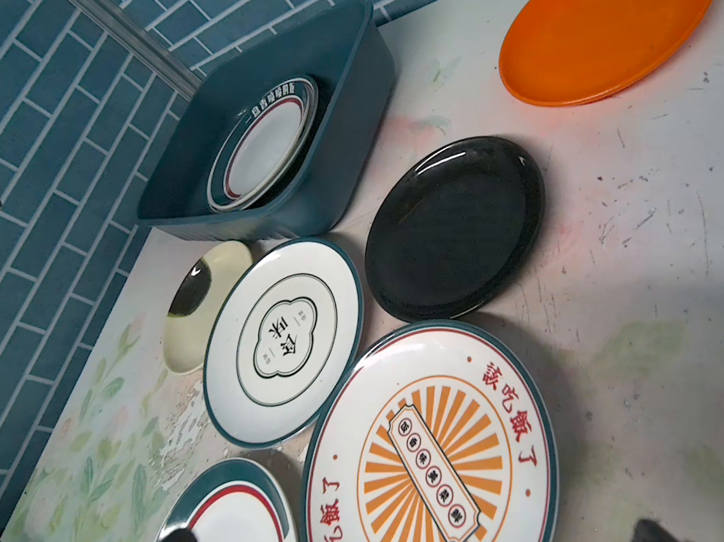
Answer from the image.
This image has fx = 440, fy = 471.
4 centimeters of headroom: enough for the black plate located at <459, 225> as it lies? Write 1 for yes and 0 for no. 1
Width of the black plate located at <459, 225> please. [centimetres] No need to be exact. The black plate located at <459, 225>: about 15 centimeters.
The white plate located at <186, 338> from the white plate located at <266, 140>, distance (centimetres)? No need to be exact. 25 centimeters or so.
